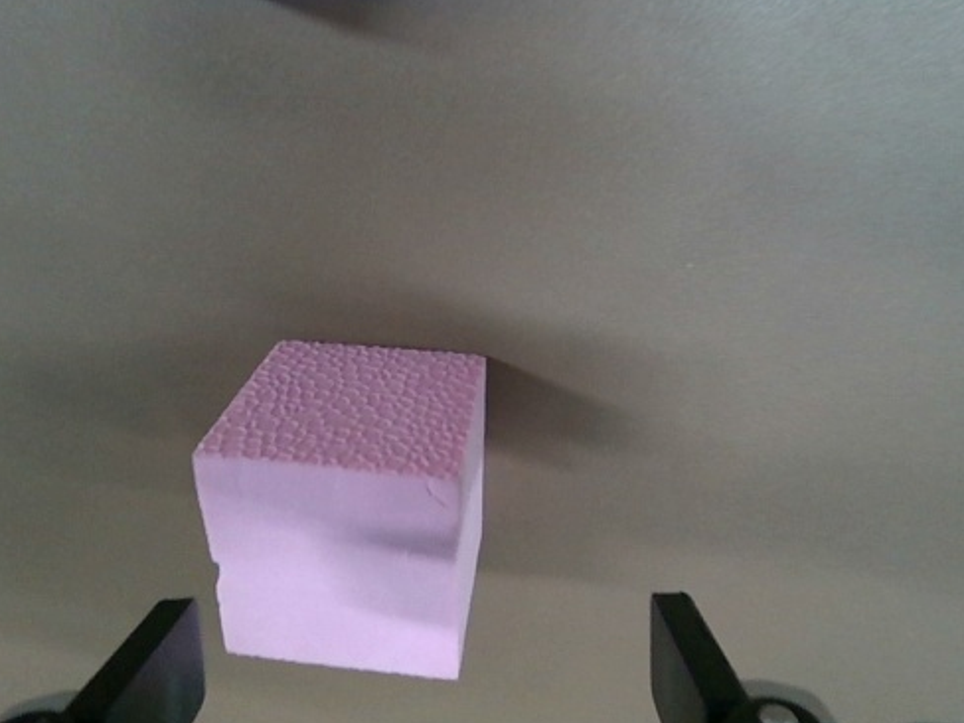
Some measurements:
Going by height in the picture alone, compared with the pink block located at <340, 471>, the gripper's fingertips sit lower.
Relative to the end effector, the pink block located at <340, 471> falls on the left.
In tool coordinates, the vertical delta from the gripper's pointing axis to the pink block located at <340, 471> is 3.0 cm up.
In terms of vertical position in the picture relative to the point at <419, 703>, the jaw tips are further up.
